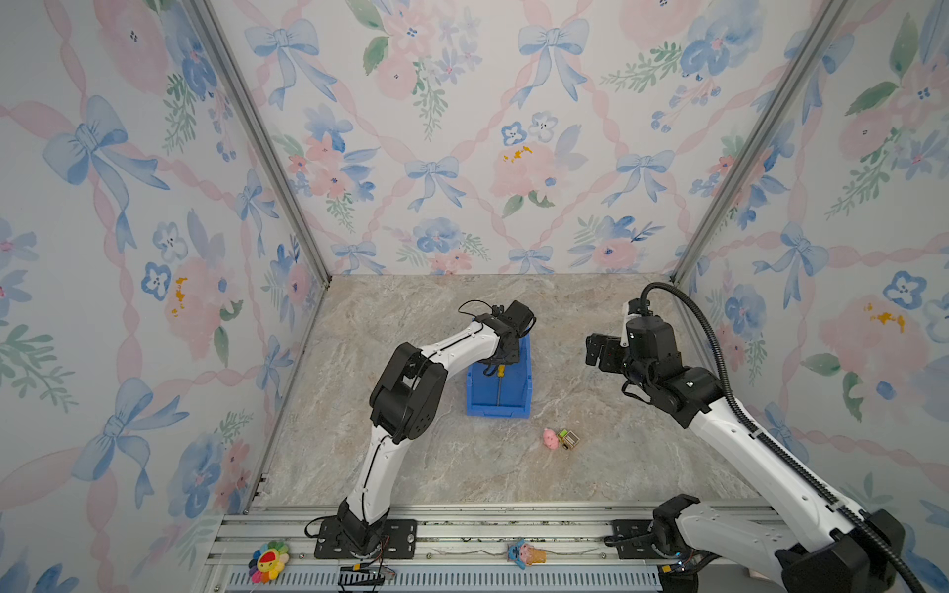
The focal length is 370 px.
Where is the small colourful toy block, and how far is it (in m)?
(568, 440), 0.852 m
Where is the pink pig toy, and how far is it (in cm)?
(549, 438), 86.1 cm
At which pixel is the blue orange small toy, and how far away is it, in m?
(528, 554), 0.713 m
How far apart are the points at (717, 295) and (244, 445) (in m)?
1.290
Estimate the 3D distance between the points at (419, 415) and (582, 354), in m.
0.624
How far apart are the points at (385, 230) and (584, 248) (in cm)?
62.3
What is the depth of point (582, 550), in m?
0.751
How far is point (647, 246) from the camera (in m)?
1.162
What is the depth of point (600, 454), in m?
0.872
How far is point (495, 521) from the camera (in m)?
0.792
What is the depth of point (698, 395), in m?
0.520
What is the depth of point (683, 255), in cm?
118.4
